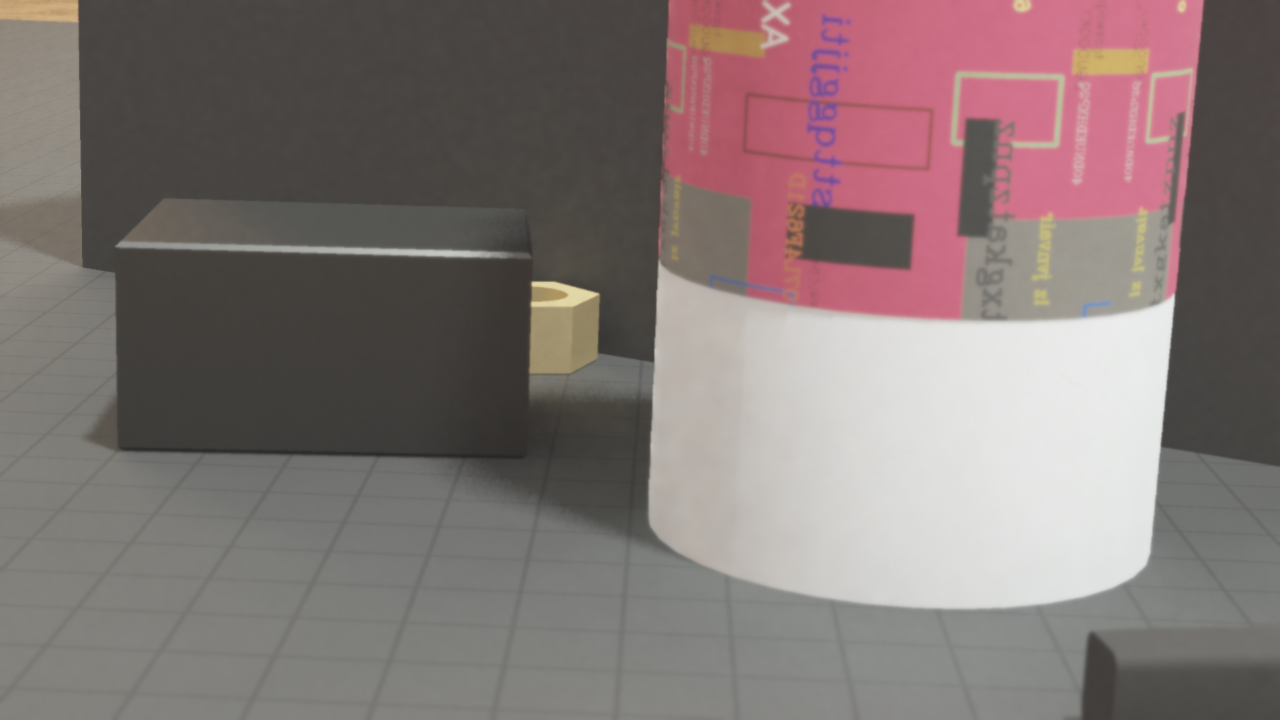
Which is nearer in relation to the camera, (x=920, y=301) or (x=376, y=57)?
(x=920, y=301)

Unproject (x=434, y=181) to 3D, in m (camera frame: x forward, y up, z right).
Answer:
(0.455, 0.038, -0.043)

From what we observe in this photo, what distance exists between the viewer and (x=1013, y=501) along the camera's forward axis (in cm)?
29.1

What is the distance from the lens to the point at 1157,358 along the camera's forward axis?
1.000 feet

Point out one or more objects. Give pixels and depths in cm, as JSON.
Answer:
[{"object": "box", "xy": [324, 329], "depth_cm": 35.1}]

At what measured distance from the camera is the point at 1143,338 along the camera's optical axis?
29.9cm

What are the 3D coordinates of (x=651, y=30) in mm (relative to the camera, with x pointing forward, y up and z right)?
(422, 65, 2)

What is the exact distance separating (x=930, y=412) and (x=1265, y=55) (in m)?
0.117

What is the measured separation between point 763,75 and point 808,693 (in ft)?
0.271

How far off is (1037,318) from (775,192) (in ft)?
0.127

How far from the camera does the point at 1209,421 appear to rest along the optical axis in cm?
37.9

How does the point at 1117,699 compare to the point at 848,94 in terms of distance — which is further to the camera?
the point at 848,94

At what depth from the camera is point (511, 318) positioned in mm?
353

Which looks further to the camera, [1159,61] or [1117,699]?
[1159,61]

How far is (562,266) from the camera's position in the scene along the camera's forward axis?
1.451ft

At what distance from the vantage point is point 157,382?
1.153 feet

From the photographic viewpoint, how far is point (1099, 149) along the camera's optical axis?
284mm

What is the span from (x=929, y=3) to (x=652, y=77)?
153 mm
